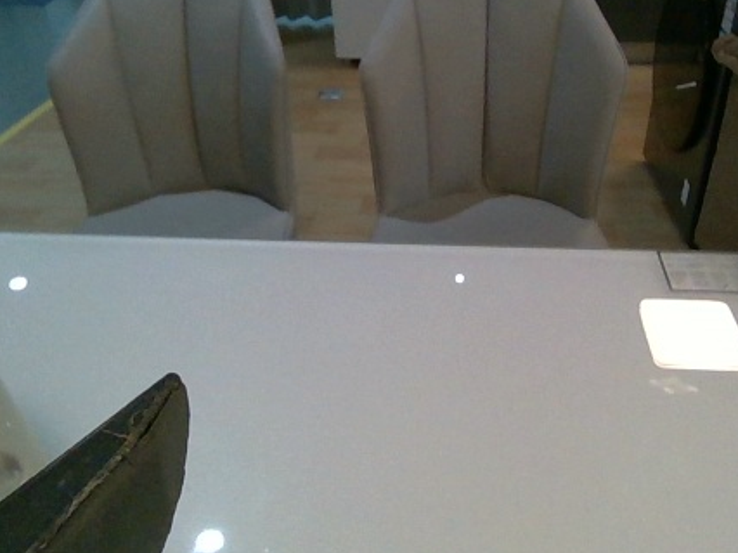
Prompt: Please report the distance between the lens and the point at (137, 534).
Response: It's about 8.8cm away.

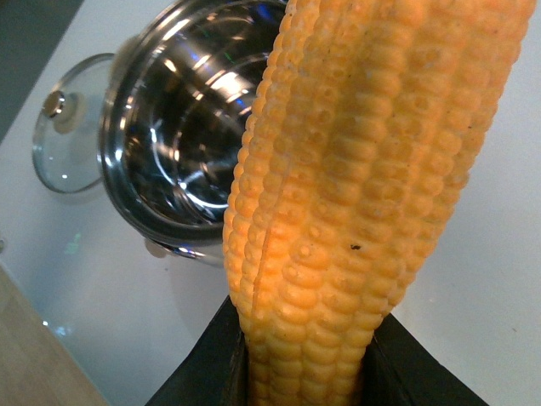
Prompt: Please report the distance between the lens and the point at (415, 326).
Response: It's about 29.5cm away.

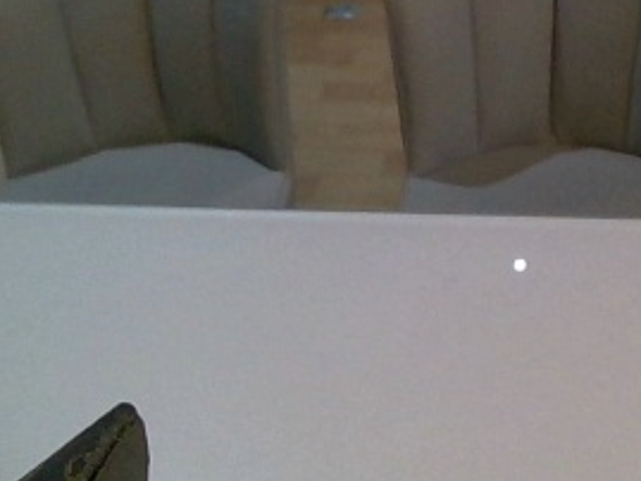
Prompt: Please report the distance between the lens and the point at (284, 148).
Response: It's about 129.2cm away.

